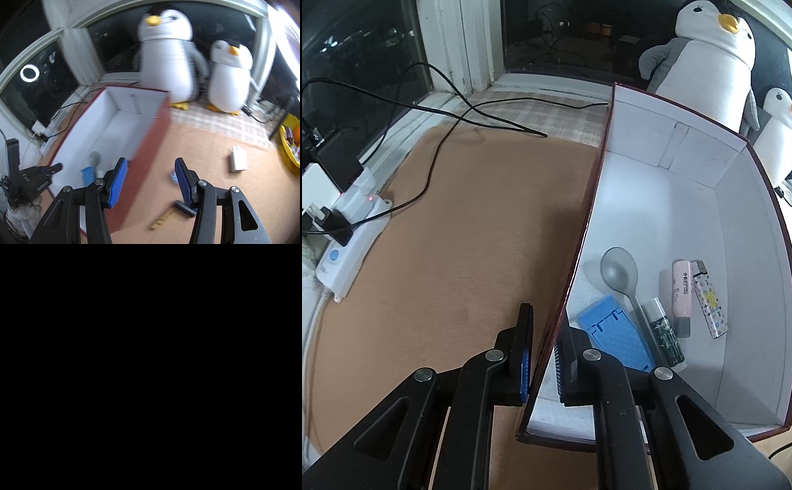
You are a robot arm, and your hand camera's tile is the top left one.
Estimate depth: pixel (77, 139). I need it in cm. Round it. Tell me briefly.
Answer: The camera sees pixel (77, 139) at a depth of 25cm.
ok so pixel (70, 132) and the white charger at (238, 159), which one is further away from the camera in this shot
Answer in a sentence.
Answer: Of the pair pixel (70, 132) and the white charger at (238, 159), the one farther out is pixel (70, 132).
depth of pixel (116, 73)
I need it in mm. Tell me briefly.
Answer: Along the camera's viewing axis, pixel (116, 73) is 502mm out.
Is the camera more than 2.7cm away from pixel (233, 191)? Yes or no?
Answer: yes
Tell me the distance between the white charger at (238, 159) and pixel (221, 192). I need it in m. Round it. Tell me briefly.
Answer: Straight-line distance, the white charger at (238, 159) to pixel (221, 192): 0.19m.
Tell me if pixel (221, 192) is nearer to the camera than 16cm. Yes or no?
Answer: yes
